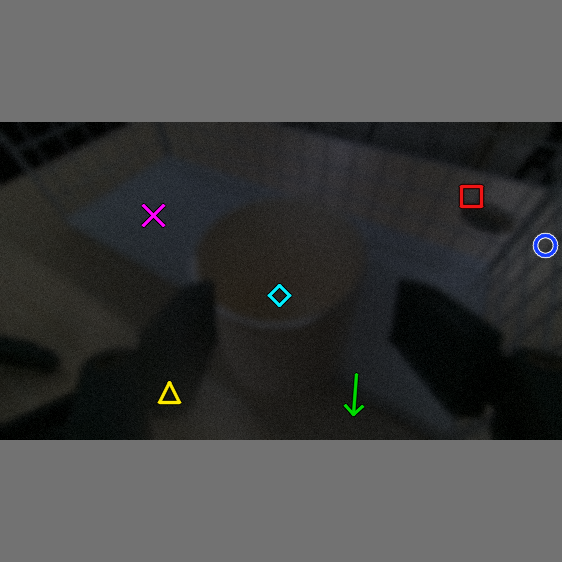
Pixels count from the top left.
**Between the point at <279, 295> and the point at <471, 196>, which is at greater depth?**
The point at <471, 196> is further.

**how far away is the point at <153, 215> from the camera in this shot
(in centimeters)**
It's about 30.6 cm away.

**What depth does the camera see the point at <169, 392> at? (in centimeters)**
It's roughly 6.9 cm from the lens.

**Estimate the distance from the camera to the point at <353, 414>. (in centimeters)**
Its depth is about 18.7 cm.

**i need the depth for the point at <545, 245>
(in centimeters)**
I'd say 26.7 cm.

